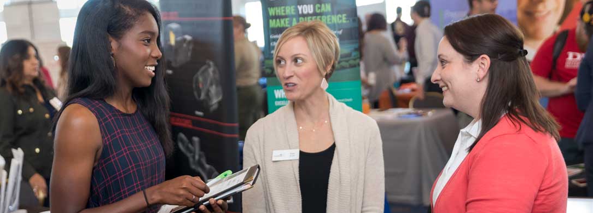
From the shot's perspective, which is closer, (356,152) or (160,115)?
(160,115)

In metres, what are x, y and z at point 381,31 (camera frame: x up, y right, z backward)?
(1.00, 1.14, -7.79)

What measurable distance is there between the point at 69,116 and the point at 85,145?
9cm

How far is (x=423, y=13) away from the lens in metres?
7.16

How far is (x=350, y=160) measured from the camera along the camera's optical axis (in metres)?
2.34

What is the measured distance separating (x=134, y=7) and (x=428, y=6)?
5.88 m

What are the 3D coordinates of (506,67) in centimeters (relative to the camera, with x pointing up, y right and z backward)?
(10, 53, -148)

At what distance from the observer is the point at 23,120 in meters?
3.91

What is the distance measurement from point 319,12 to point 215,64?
695 mm

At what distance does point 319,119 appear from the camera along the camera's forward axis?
97.9 inches

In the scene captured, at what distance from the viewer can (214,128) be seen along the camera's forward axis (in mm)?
3593

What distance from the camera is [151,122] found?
6.40 ft

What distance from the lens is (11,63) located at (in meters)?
3.95

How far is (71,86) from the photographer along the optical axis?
174cm

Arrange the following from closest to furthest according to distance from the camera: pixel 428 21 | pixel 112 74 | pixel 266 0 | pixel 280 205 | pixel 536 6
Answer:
pixel 112 74 < pixel 280 205 < pixel 266 0 < pixel 536 6 < pixel 428 21

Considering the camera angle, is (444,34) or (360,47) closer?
(444,34)

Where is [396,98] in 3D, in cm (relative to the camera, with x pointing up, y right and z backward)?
(10, 133, -774)

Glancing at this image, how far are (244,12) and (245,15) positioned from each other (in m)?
0.19

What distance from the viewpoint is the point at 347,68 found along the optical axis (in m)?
3.36

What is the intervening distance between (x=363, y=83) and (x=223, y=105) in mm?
4715

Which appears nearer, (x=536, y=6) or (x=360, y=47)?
(x=536, y=6)

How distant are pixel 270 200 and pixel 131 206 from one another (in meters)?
0.80

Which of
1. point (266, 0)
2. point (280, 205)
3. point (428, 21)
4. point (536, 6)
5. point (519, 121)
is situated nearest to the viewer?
point (519, 121)
